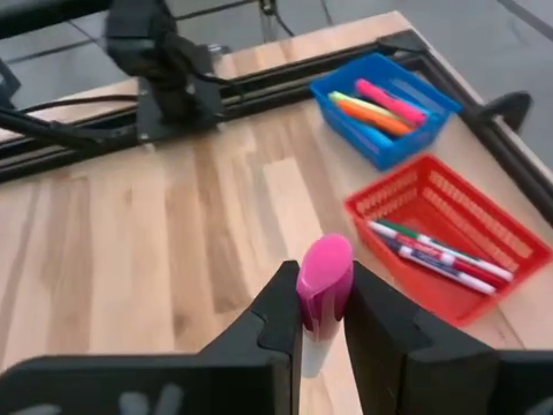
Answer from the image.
depth of the red basket at (453,235): 384 millimeters
farther from viewpoint pixel (202,209) vs the pink marker at (325,280): pixel (202,209)
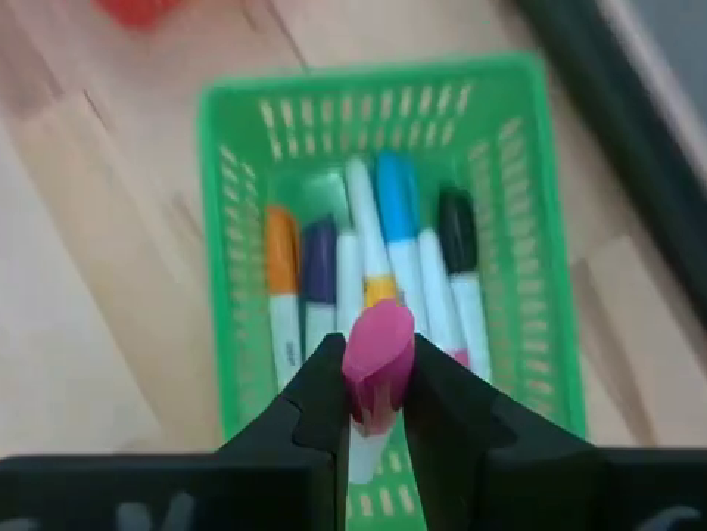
depth of the green basket at (234,266): 161 millimeters
farther from viewpoint pixel (293,127) vs the pink-capped marker at (377,362): pixel (293,127)
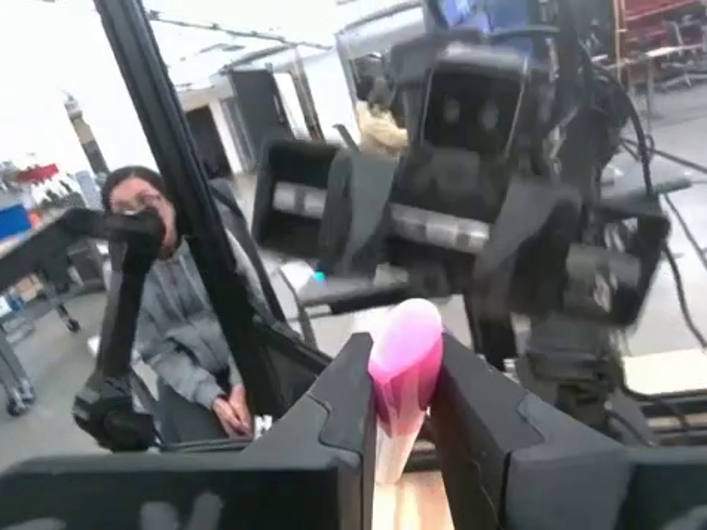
depth of the pink-capped marker at (403,361): 81 millimeters
farther from viewpoint pixel (363,447) vs the seated person at (167,318): the seated person at (167,318)
